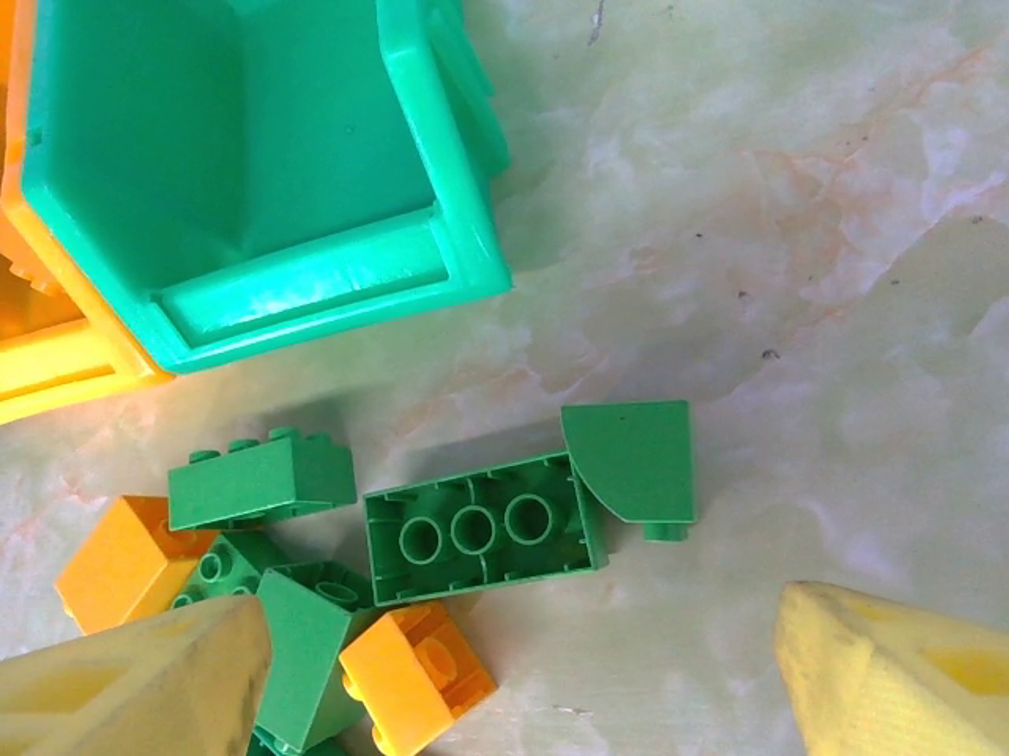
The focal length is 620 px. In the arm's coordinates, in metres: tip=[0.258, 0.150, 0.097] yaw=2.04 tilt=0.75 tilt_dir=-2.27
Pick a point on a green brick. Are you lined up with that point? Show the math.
Green brick: at (481, 531)
Where the gripper would land if lowered vertically: (627, 577)
Error right in the image ≈ -0.037 m
Error up in the image ≈ 0.013 m
Image right, in the arm's axes = (cos(yaw), sin(yaw)) = (cos(2.04), sin(2.04)) = (-0.452, 0.892)
Image up, in the arm's axes = (-sin(yaw), cos(yaw)) = (-0.892, -0.452)
Move = error right × image right + error up × image up = -0.037 × (-0.452, 0.892) + 0.013 × (-0.892, -0.452) = (0.005, -0.039) m
New position = tip + move = (0.258, 0.150) + (0.005, -0.039) = (0.263, 0.111) m
Length of the move = √(0.005² + (-0.039)²) = 0.039 m
Lined up (within 0.02 m)? 0.039 ≥ 0.02, so no
